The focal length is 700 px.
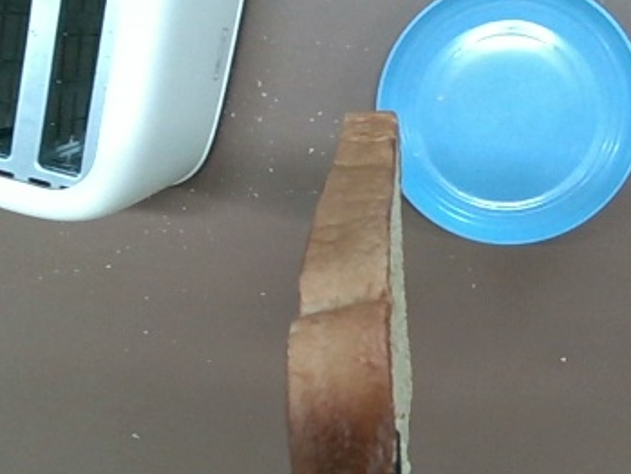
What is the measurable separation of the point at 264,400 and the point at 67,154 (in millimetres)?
284

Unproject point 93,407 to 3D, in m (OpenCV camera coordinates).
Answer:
(-0.193, 0.149, 0.647)

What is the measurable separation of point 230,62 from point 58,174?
16.8 centimetres

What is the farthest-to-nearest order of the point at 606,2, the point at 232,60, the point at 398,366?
the point at 232,60
the point at 606,2
the point at 398,366

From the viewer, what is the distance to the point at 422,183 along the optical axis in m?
0.535

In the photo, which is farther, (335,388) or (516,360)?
(516,360)

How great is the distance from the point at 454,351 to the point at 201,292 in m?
0.217

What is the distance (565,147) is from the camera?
0.514 metres

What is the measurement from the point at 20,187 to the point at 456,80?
0.995 ft

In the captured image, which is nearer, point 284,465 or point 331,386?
point 331,386

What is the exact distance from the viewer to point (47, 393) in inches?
25.57

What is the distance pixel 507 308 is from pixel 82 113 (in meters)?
0.350

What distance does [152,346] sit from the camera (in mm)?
622

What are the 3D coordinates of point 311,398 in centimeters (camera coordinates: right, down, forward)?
(0.0, 2.7, 12.0)

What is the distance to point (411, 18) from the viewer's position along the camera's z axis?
0.515 m

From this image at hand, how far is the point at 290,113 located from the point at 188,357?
229 millimetres

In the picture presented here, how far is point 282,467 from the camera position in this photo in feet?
2.084

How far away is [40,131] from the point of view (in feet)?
1.361

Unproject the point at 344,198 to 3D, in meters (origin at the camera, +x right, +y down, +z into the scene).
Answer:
(0.007, -0.009, 0.164)

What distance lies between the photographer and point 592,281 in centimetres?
54.8

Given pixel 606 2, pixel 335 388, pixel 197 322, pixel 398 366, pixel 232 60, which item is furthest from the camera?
pixel 197 322

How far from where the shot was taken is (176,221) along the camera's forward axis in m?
0.588

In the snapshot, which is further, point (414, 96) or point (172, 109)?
point (414, 96)
